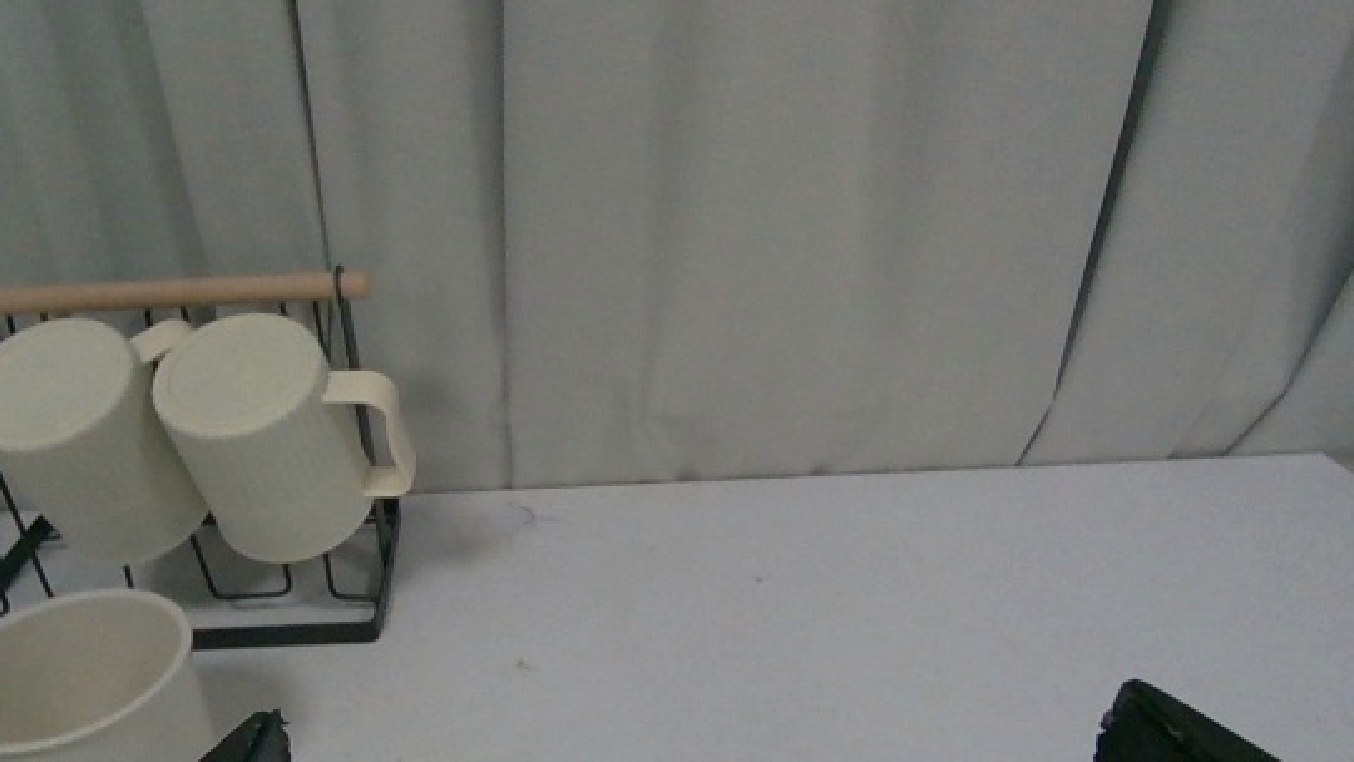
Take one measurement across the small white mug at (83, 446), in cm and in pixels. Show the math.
True size ≈ 11.4 cm
Opposite edges: (73, 320), (93, 557)
Apparent size = sqrt((93 - 73)^2 + (557 - 320)^2) = 238 px
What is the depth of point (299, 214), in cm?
51.9
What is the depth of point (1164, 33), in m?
0.49
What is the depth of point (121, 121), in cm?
49.4
